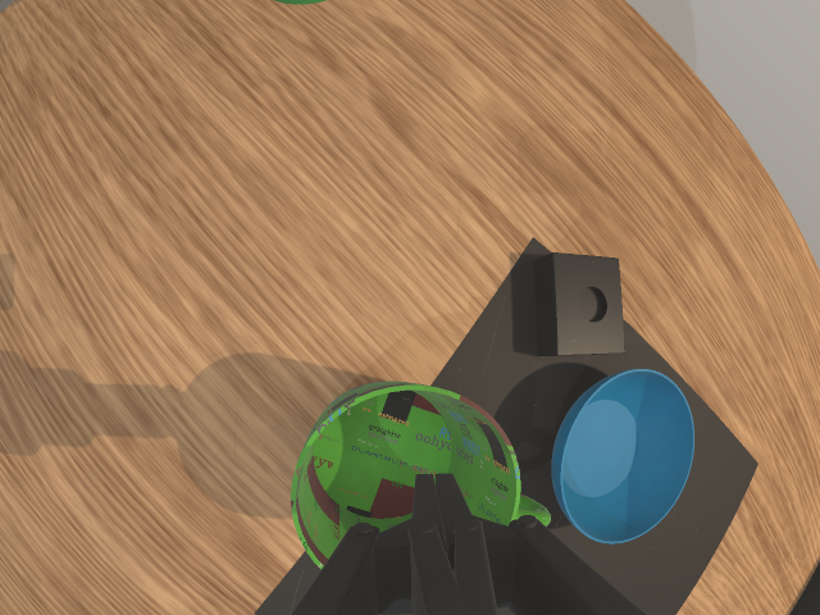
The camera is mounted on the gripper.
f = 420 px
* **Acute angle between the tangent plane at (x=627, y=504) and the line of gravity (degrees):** 37°
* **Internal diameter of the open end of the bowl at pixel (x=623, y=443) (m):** 0.119 metres
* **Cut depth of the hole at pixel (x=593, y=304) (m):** 0.007 metres
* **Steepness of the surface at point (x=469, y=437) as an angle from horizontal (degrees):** 88°
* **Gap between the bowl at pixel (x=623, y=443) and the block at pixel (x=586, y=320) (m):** 0.014 metres
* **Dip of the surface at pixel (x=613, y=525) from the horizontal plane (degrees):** 66°
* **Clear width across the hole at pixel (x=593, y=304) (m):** 0.025 metres
